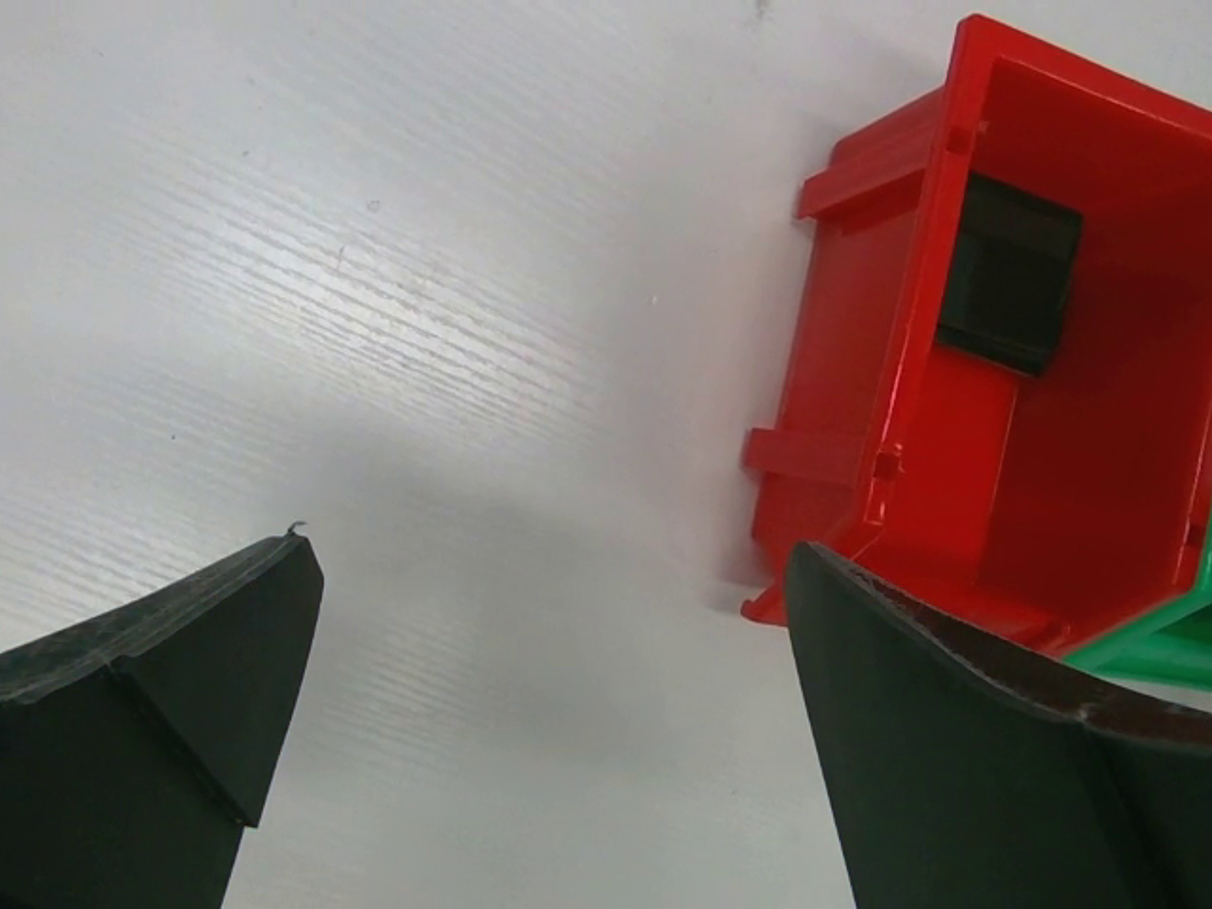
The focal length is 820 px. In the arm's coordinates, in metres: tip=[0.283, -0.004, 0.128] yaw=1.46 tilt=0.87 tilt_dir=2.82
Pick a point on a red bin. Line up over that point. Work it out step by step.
Red bin: pixel (1000, 481)
Going straight down, the gripper lands at: (470, 498)
Gap right in the image ~ 0.203 m
Gap up in the image ~ 0.003 m
Image right, in the arm's axes = (cos(yaw), sin(yaw)) = (cos(1.46), sin(1.46)) = (0.111, 0.994)
Image up, in the arm's axes = (-sin(yaw), cos(yaw)) = (-0.994, 0.111)
Move = gap right * image right + gap up * image up = 0.203 * (0.111, 0.994) + 0.003 * (-0.994, 0.111) = (0.020, 0.202) m
New position = tip + move = (0.283, -0.004) + (0.020, 0.202) = (0.303, 0.198) m
Distance to move = sqrt(0.020**2 + 0.202**2) = 0.203 m
Lined up to begin with (within 0.02 m)? 0.203 >= 0.02, so no
